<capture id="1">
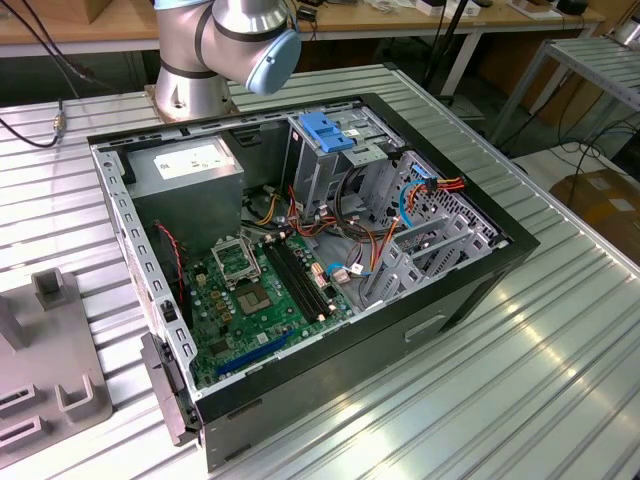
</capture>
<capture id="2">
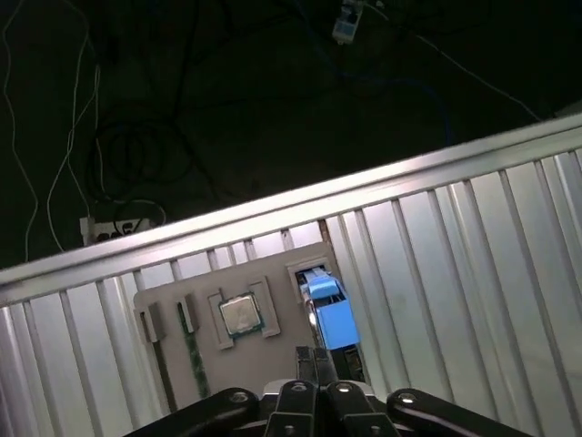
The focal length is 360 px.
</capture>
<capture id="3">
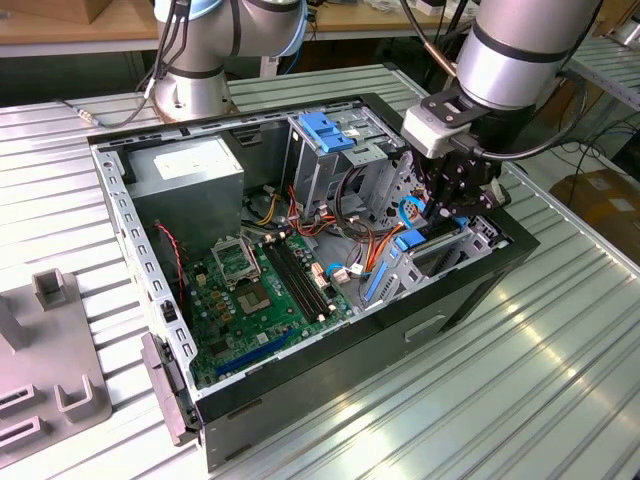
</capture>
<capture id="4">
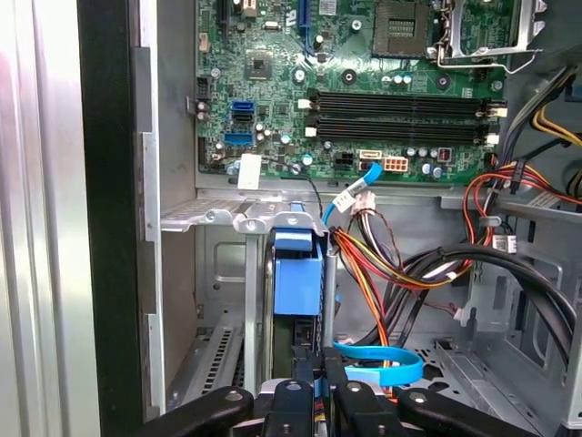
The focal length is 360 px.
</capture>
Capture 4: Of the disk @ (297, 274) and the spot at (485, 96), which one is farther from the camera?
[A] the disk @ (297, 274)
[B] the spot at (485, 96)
B
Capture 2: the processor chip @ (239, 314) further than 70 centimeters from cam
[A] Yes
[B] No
B
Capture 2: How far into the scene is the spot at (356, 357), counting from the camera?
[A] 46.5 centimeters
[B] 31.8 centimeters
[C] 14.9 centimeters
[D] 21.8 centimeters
D
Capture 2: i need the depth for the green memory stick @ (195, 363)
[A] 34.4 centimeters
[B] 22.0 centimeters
A
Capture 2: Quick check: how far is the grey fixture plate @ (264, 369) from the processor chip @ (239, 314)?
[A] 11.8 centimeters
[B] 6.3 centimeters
B
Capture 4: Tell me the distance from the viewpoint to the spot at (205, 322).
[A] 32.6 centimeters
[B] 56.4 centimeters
A
